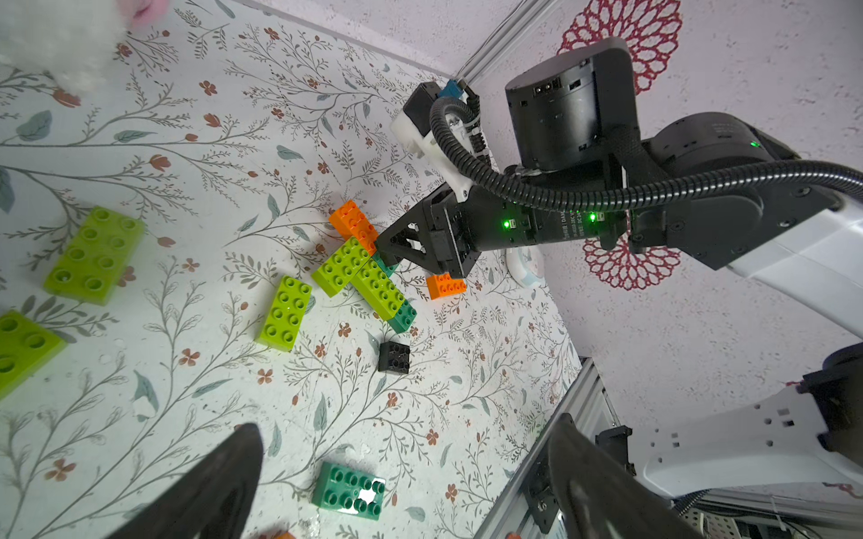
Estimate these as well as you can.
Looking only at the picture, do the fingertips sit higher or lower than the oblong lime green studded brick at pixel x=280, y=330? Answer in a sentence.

In the picture, the fingertips appear lower than the oblong lime green studded brick at pixel x=280, y=330.

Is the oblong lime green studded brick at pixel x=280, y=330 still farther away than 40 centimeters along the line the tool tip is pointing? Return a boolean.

False

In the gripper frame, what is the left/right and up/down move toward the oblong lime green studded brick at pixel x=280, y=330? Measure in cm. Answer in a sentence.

The gripper should go 12.1 centimeters left and 8.9 centimeters down.

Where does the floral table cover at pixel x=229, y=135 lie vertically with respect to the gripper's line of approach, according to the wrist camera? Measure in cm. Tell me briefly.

Around 5.9 centimeters up, I think.

